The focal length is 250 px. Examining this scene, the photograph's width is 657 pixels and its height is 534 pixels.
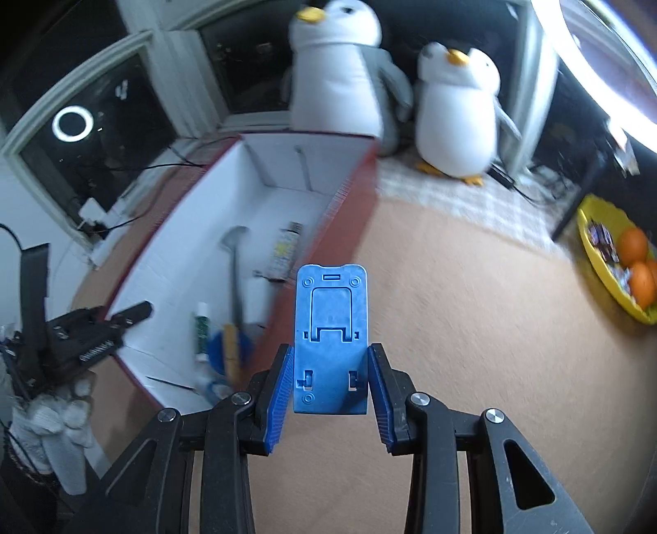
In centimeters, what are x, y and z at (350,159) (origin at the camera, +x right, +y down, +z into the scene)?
(2.4, -14.7, 27.0)

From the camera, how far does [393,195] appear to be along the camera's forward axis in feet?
1.065

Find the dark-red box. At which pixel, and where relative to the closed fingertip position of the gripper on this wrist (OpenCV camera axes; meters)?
[287, 168], offset (-0.060, -0.198, 0.192)

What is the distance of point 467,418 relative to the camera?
6.7cm

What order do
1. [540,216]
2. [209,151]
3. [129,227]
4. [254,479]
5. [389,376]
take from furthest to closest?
[209,151] > [129,227] > [540,216] > [254,479] > [389,376]

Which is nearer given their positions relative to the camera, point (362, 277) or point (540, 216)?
point (362, 277)

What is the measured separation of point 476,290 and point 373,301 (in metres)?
0.116

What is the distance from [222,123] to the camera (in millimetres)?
531

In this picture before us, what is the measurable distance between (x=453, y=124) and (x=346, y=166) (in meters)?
0.157

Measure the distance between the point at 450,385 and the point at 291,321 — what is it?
0.158 m

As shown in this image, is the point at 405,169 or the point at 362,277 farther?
the point at 405,169

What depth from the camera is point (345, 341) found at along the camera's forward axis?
120 mm

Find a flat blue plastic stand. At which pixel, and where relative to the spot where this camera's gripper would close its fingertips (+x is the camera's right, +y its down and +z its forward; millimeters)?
[330,328], offset (-1, -16, -7)

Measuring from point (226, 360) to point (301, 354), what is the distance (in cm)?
13.7

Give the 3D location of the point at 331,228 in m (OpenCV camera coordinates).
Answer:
(0.002, -0.044, 0.189)

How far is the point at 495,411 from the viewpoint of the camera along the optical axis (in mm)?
64

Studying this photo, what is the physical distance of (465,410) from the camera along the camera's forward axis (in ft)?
0.624

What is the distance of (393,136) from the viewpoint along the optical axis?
13.06 inches

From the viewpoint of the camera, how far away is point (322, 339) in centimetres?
12.1
